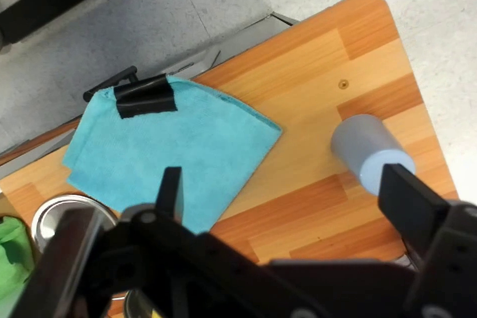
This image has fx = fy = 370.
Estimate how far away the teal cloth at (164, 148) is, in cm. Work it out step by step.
Physical size ~ 15.9 cm
Endpoints: (85, 109), (241, 187)
Size in pixels = sqrt((241 - 85)**2 + (187 - 109)**2) = 174 px
Distance from the camera = focal length * physical size / size in pixels = 370 * 15.9 / 174 = 33.8 cm
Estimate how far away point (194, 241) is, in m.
0.09
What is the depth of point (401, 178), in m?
0.14
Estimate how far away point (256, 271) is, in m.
0.08
